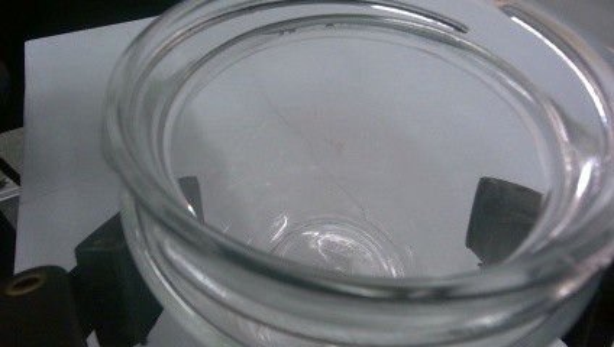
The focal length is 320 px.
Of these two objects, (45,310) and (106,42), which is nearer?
(45,310)

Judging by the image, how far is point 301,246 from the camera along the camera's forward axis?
19.6cm

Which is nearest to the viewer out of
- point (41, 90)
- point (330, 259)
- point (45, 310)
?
point (45, 310)

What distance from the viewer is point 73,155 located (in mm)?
244

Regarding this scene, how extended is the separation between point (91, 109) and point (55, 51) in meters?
0.13

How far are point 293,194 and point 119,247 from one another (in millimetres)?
158

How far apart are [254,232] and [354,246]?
0.06m

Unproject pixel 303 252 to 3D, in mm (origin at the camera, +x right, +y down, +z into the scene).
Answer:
(-2, 49, 193)

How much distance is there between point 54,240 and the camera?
195 mm

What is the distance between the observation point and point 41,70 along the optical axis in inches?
12.59

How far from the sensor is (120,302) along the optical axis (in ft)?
0.20

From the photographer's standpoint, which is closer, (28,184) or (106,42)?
(28,184)

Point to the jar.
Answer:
(348, 180)

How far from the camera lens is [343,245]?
197 mm

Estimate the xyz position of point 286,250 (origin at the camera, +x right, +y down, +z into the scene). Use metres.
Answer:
(-0.013, 0.048, 0.195)

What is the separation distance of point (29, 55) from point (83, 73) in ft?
0.25

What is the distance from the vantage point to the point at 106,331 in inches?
2.38

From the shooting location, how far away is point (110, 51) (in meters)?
0.34
